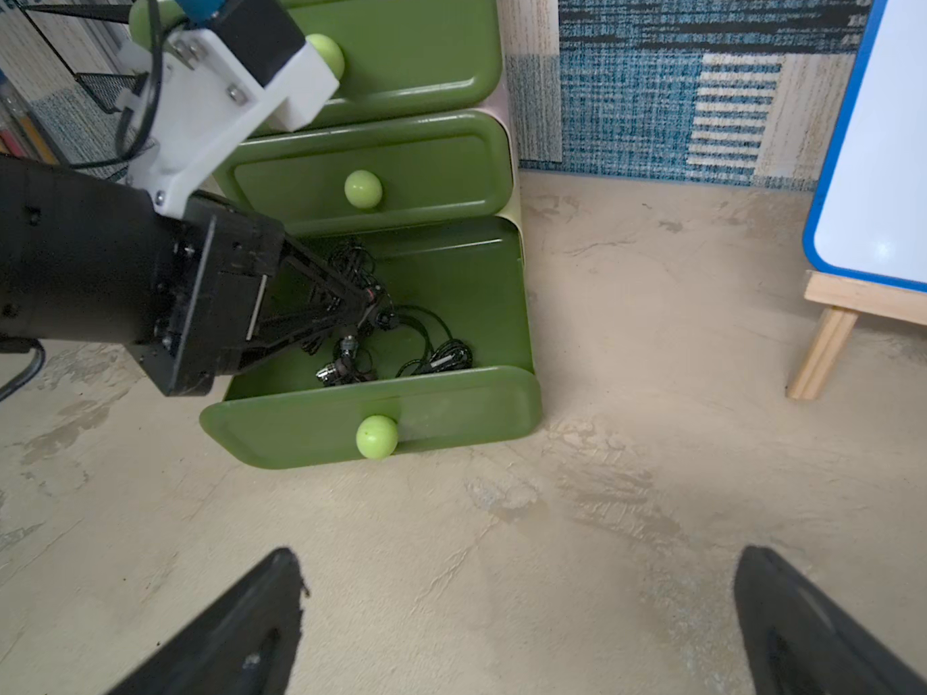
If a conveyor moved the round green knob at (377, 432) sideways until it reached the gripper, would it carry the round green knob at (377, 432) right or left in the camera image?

Right

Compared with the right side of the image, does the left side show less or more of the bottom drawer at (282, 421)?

More

